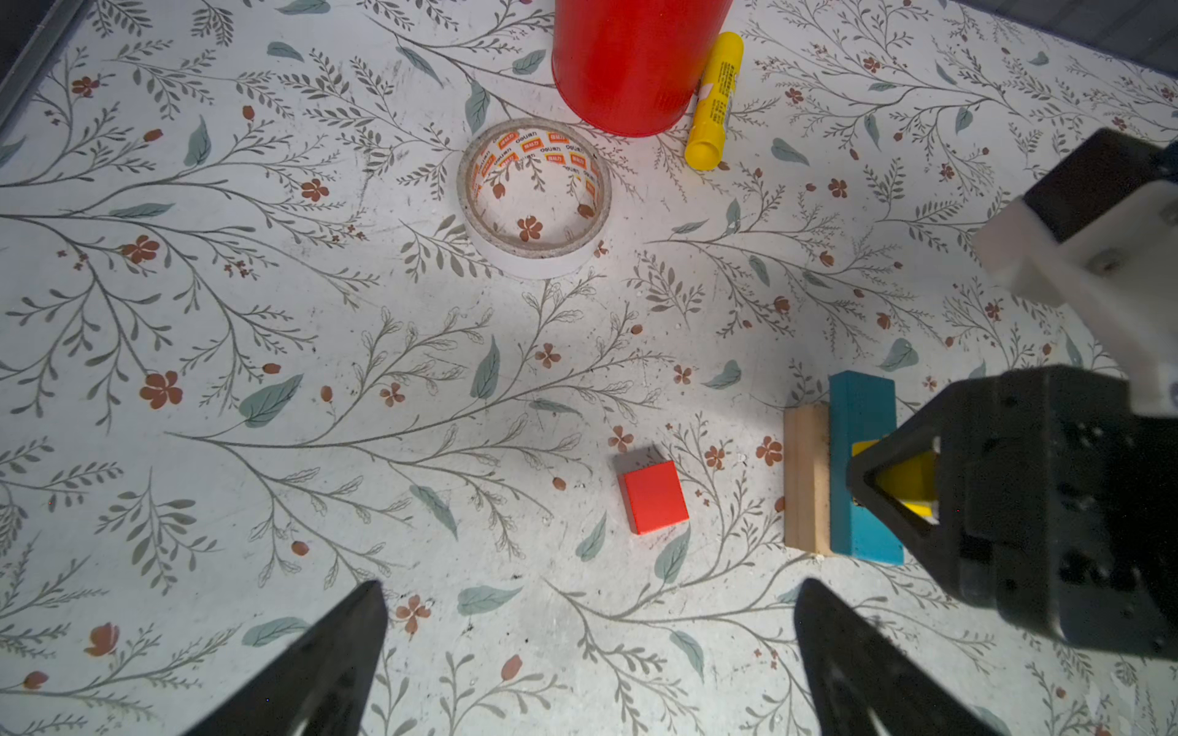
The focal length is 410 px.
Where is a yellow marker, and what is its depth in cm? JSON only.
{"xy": [718, 85], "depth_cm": 28.6}
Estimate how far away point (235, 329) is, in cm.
22.2
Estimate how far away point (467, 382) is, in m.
0.234
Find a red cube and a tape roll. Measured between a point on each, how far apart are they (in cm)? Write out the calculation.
Red cube: at (652, 489), depth ≈ 22.2 cm
Tape roll: at (534, 175), depth ≈ 27.4 cm
Difference in the image plane ≈ 19.3 cm
Depth difference = 27.4 - 22.2 = 5.2 cm
Total distance = √(difference in the image plane² + depth difference²) = √(19.3² + 5.2²) = 20.0 cm
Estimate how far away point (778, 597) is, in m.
0.233
